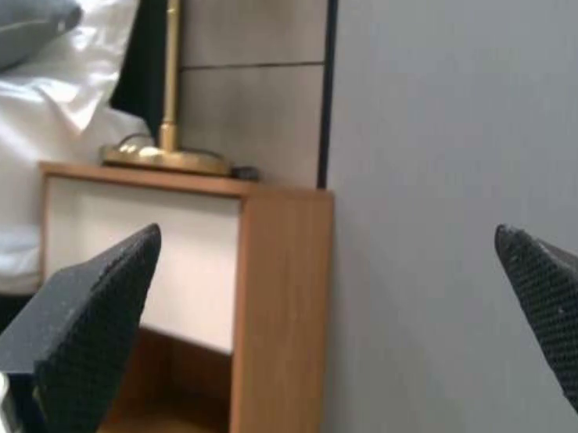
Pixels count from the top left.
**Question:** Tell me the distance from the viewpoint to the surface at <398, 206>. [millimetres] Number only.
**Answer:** 628

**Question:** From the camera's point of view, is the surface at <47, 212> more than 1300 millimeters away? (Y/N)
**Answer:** N

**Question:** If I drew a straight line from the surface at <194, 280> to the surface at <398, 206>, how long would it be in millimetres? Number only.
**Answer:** 351

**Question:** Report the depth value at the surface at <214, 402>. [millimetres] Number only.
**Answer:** 780

